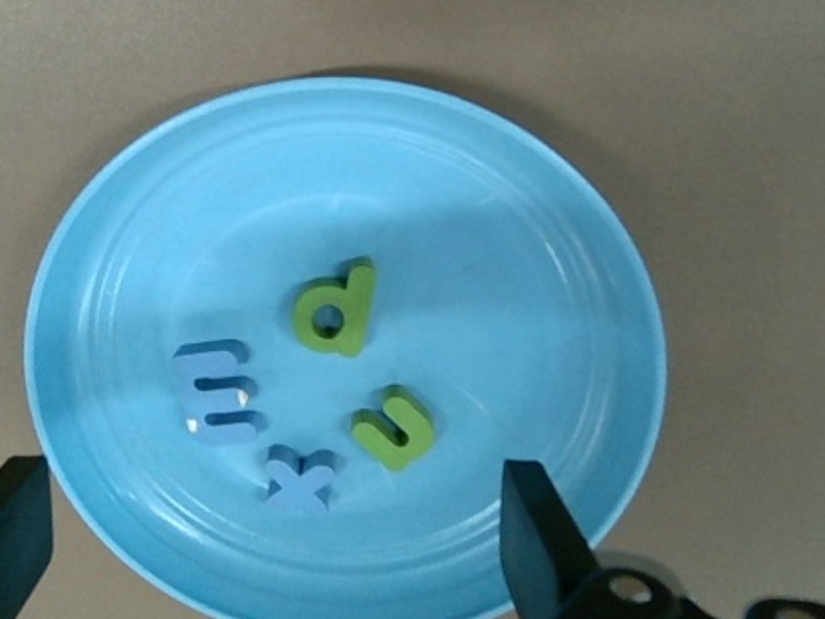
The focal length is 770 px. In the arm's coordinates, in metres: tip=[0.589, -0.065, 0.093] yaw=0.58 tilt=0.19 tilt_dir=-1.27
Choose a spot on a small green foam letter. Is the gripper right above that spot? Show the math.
Small green foam letter: pixel (332, 308)
Where the gripper would land: (305, 333)
Offset right in the picture ≈ 0.008 m
Offset up in the picture ≈ 0.005 m
Picture right, in the arm's axes = (cos(yaw), sin(yaw)) = (cos(0.58), sin(0.58)) = (0.836, 0.548)
Picture up, in the arm's axes = (-sin(yaw), cos(yaw)) = (-0.548, 0.836)
Move = offset right × picture right + offset up × picture up = 0.008 × (0.836, 0.548) + 0.005 × (-0.548, 0.836) = (0.004, 0.009) m
Goal = tip + move = (0.589, -0.065) + (0.004, 0.009) = (0.593, -0.056) m
Length of the move = √(0.004² + 0.009²) = 0.010 m
Lined up (within 0.02 m)? 0.010 < 0.02, so yes
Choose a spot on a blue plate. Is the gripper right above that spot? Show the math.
Blue plate: pixel (512, 314)
Where the gripper would land: (305, 333)
Offset right in the picture ≈ 0.067 m
Offset up in the picture ≈ 0.002 m
Picture right, in the arm's axes = (cos(yaw), sin(yaw)) = (cos(0.58), sin(0.58)) = (0.836, 0.548)
Picture up, in the arm's axes = (-sin(yaw), cos(yaw)) = (-0.548, 0.836)
Move = offset right × picture right + offset up × picture up = 0.067 × (0.836, 0.548) + 0.002 × (-0.548, 0.836) = (0.055, 0.038) m
Goal = tip + move = (0.589, -0.065) + (0.055, 0.038) = (0.644, -0.027) m
Length of the move = √(0.055² + 0.038²) = 0.067 m
Lined up (within 0.02 m)? 0.067 ≥ 0.02, so no
